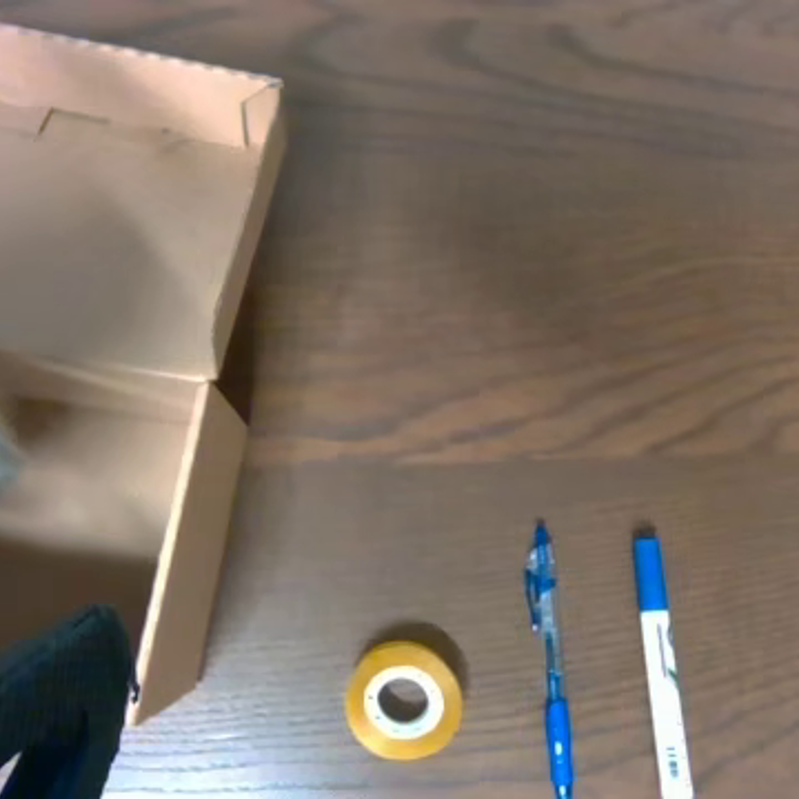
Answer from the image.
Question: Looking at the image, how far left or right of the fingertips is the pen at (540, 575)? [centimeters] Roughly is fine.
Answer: Right 3 centimeters

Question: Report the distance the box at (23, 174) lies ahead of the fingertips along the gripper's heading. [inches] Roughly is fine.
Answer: 10 inches

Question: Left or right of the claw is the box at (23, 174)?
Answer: Left

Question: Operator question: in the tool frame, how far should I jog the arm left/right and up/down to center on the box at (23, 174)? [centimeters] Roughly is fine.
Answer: Left 21 centimeters, up 3 centimeters

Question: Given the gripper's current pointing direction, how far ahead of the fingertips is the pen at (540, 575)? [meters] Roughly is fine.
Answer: 0.24 meters

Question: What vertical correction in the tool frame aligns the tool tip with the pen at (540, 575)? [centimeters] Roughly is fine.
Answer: Down 18 centimeters

